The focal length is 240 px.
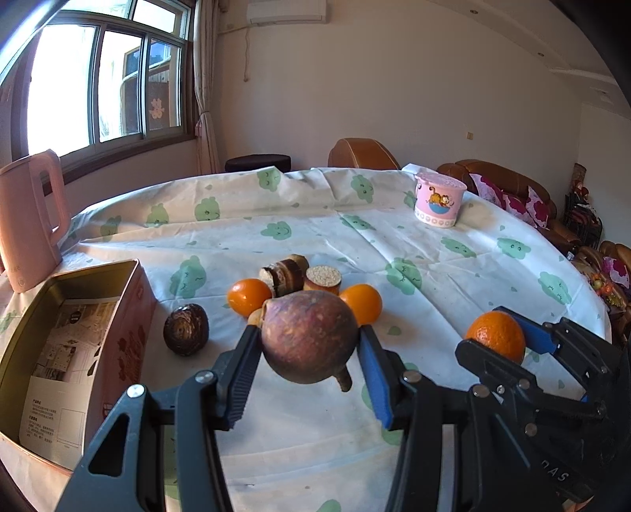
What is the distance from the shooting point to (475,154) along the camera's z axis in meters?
2.106

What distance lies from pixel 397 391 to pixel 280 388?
0.322ft

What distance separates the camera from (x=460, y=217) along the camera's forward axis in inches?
16.13

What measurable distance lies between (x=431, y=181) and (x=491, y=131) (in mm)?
2935

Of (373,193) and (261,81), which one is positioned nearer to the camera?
(373,193)

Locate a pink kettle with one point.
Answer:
(29, 221)

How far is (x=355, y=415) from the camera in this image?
0.430 ft

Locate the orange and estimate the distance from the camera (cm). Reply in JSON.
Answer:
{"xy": [497, 335], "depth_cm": 10.1}

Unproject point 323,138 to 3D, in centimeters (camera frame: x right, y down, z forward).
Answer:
(15.2, -133.2, 219.8)

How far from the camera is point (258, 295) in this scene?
0.192 m

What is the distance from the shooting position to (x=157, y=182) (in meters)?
1.477

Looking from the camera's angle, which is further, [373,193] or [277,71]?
[277,71]

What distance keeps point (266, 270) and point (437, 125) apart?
9.109ft

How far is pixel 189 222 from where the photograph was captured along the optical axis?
0.341 m

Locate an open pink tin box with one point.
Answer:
(94, 269)

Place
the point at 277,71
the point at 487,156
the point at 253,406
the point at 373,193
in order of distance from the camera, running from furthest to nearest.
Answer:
1. the point at 487,156
2. the point at 277,71
3. the point at 373,193
4. the point at 253,406

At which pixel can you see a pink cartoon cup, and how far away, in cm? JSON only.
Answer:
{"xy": [437, 201], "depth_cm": 36.7}

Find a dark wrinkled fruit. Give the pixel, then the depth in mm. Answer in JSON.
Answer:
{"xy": [187, 329], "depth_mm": 159}

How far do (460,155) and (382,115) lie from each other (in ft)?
3.398

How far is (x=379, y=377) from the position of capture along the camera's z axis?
3.11 inches

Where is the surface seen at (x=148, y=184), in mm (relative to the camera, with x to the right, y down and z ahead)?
(-1149, -613, 1373)

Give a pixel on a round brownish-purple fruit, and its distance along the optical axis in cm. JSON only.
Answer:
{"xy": [310, 342], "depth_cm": 9.7}

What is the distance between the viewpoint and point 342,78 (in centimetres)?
182.4
